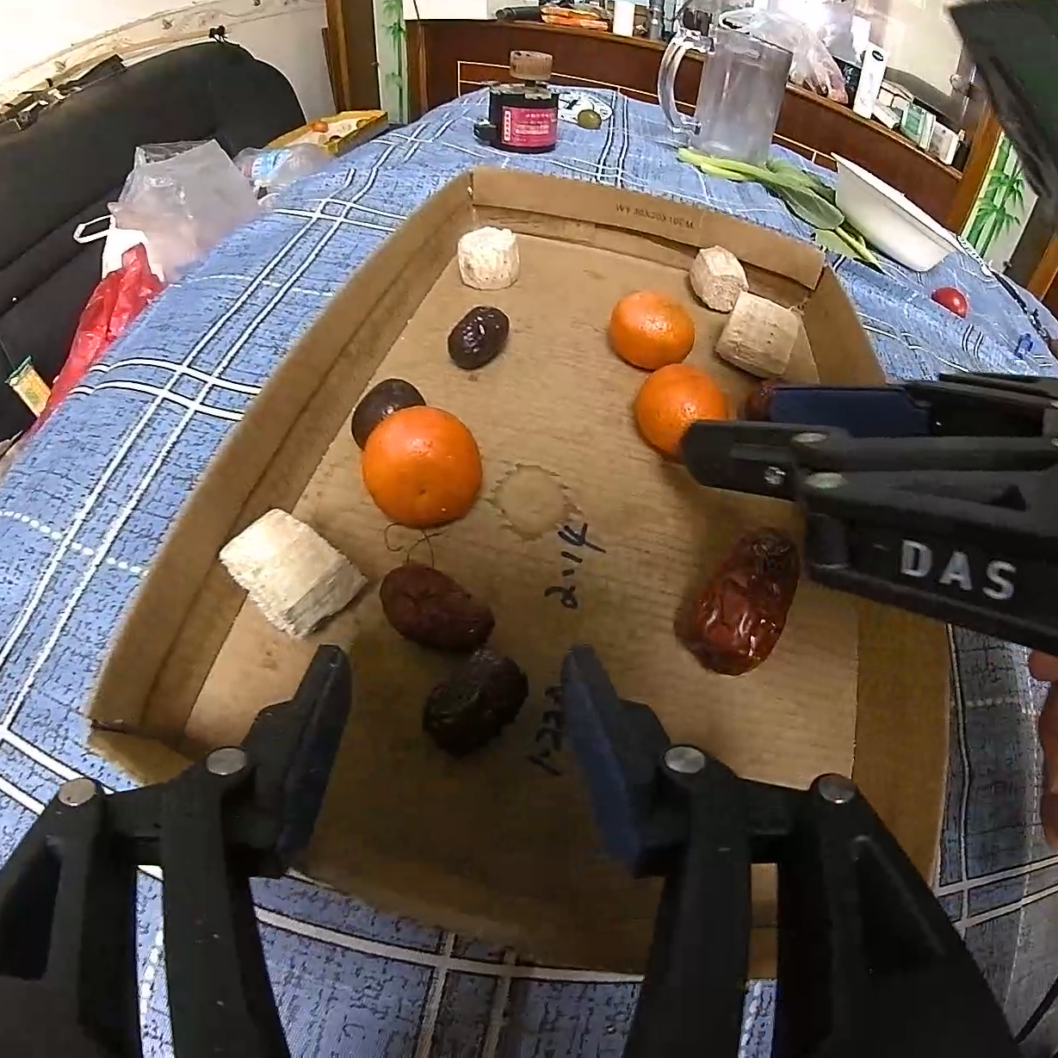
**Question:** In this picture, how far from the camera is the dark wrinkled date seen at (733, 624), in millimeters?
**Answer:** 116 millimeters

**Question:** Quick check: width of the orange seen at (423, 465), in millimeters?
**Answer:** 32 millimeters

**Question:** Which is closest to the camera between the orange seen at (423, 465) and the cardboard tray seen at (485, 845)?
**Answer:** the cardboard tray

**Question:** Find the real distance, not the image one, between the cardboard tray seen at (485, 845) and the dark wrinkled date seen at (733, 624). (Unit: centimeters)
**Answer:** 8.1 centimeters

